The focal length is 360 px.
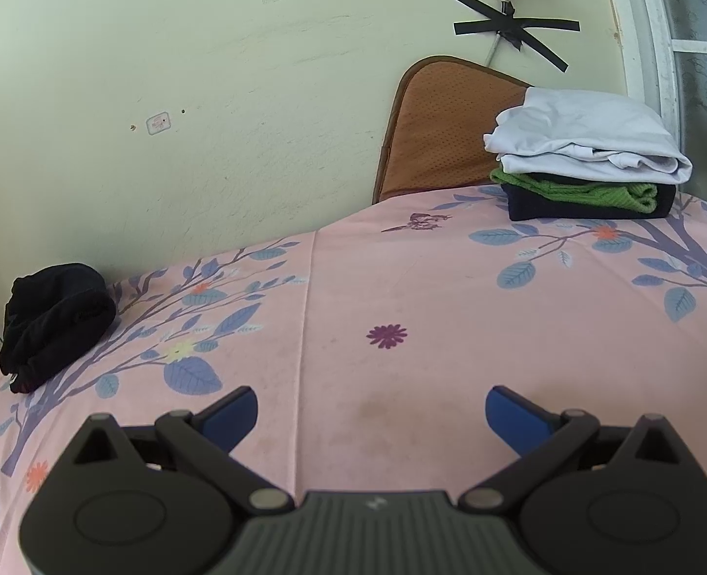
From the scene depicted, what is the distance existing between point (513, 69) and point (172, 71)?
0.473 metres

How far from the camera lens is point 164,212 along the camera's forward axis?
0.461 metres

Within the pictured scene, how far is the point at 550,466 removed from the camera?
6.3 centimetres

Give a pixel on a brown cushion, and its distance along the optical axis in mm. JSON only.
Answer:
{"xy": [440, 130], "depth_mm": 449}

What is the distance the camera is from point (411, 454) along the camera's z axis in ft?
0.506

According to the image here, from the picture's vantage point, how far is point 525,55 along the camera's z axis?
16.53 inches

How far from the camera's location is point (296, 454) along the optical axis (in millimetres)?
169

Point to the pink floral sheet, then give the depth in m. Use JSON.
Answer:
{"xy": [416, 287], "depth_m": 0.284}

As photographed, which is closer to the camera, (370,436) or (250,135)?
(370,436)

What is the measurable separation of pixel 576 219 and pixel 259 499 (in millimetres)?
355

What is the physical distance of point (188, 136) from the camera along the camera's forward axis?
42.2cm

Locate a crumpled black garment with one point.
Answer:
[54, 321]

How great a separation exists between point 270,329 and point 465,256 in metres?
0.173

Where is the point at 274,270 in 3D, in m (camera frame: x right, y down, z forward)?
(-0.088, -0.019, 0.402)

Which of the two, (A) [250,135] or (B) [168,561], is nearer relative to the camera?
(B) [168,561]

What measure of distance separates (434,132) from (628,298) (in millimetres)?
337

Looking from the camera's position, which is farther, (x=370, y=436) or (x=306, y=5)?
(x=306, y=5)

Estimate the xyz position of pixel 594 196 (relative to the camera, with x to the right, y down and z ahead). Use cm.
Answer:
(24.2, -9.6, 30.4)

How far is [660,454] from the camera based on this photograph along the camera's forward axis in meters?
0.060

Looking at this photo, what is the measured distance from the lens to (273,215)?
1.606ft
